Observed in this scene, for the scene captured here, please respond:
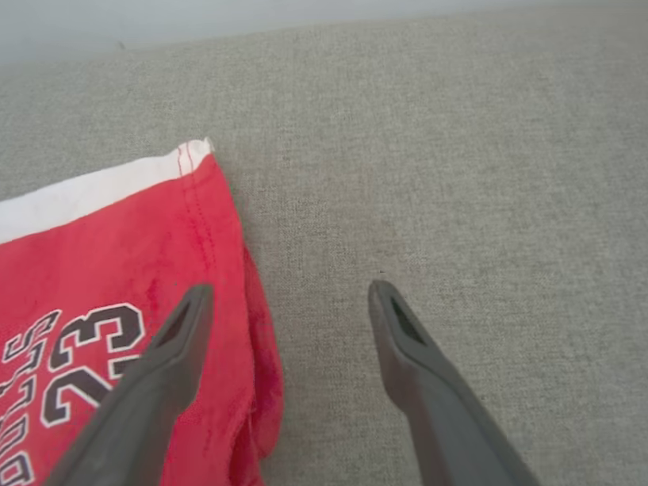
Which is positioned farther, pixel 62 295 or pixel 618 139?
pixel 618 139

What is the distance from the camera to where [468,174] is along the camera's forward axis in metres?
0.167

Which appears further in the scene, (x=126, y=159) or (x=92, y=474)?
(x=126, y=159)

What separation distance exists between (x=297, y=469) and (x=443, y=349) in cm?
6.4

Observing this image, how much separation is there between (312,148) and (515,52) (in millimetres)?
114

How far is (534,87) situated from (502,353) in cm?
12.9

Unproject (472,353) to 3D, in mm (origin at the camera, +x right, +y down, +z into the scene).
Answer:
(51, 38, 132)

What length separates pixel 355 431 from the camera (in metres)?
0.123

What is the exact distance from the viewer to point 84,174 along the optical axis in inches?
7.34

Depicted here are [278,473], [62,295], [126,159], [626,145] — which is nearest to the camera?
[278,473]

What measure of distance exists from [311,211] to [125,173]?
0.303ft

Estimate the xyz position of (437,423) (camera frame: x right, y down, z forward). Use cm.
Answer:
(2.0, 3.2, 6.7)

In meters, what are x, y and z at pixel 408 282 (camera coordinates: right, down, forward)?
(0.031, 0.015, 0.145)

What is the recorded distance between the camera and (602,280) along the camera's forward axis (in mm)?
141

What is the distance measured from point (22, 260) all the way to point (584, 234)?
231 millimetres

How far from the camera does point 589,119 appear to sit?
177 millimetres

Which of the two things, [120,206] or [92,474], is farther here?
[120,206]

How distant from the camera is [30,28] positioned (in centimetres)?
35.8

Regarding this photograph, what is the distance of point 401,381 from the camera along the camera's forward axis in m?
0.082

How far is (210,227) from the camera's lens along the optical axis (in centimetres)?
15.7

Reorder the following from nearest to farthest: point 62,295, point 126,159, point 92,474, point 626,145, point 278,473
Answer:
point 92,474, point 278,473, point 62,295, point 626,145, point 126,159

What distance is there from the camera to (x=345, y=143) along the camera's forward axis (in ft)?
0.596

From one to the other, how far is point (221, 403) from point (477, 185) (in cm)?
12.9
